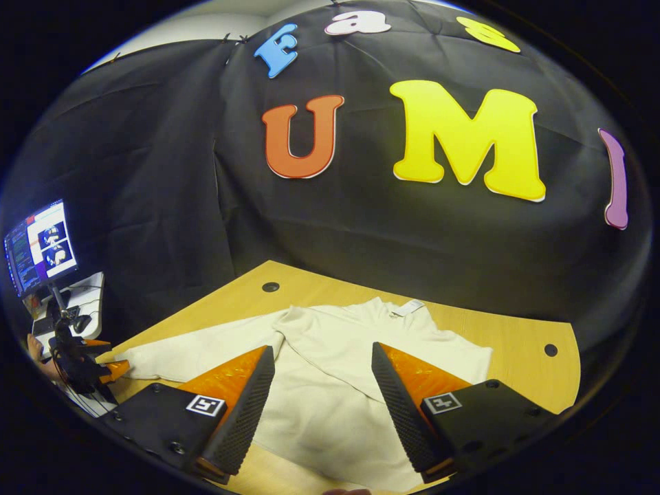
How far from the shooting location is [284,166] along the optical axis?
69.7 cm

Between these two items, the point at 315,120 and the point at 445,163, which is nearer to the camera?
the point at 445,163

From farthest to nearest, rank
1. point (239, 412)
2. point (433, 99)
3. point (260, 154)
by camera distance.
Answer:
point (260, 154)
point (433, 99)
point (239, 412)

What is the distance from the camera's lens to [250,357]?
0.405 feet

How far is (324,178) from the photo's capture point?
2.088 feet

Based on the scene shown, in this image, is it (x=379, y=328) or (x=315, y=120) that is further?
(x=315, y=120)

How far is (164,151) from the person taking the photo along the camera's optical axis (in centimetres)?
64.9

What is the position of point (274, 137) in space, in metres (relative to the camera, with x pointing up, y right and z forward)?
(0.443, -0.193, 0.678)

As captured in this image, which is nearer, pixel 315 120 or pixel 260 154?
pixel 315 120

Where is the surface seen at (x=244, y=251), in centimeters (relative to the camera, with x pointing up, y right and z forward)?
(-2.2, -40.3, 98.7)

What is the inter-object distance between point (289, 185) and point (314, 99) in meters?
0.35

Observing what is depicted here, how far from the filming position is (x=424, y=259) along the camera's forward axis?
0.56m

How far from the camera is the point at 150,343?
38.0 centimetres

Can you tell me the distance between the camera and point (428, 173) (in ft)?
1.56

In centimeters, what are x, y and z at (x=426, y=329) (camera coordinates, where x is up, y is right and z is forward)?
(-22.6, 23.8, 47.0)

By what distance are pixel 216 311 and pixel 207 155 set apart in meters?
0.76

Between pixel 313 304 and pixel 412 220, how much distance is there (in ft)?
1.25

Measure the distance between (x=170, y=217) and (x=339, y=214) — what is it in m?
0.72

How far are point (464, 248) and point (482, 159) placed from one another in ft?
0.84

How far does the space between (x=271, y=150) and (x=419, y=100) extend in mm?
530

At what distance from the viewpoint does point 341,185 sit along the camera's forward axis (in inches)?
24.27

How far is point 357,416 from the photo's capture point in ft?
0.82

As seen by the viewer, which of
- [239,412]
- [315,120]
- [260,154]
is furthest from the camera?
[260,154]
